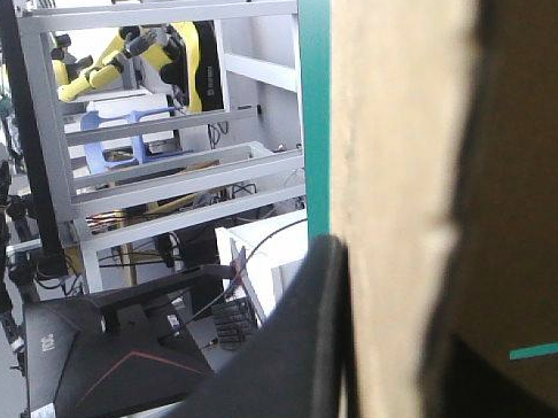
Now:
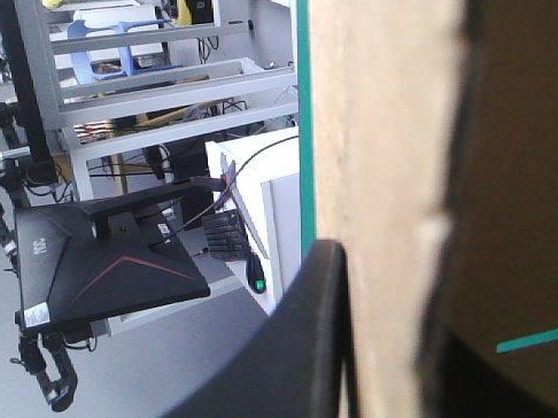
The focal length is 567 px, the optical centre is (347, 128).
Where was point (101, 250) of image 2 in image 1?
[110, 346]
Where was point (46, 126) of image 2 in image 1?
[58, 218]
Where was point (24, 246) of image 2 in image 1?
[32, 343]
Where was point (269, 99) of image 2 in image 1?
[278, 182]
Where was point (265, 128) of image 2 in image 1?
[275, 211]
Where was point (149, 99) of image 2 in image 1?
[160, 187]
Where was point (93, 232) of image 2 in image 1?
[102, 326]
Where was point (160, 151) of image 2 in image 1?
[170, 238]
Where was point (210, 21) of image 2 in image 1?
[220, 107]
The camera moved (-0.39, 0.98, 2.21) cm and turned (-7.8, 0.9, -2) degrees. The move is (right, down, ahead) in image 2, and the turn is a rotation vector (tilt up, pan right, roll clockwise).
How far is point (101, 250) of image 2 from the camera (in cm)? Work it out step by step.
In image 1: (110, 346)
Lens distortion: small
Without the rotation = (110, 346) rotated by (7.8, -0.9, 2) degrees = (103, 254)
Disparity in y = 254 - 250 = 4 px, too small to triangulate
Estimated depth: about 149.1 cm
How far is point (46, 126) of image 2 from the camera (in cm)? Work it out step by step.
In image 1: (58, 218)
Lens distortion: small
Without the rotation = (58, 218) rotated by (7.8, -0.9, 2) degrees = (48, 130)
Disparity in y = 130 - 126 = 4 px, too small to triangulate
Estimated depth: about 187.0 cm
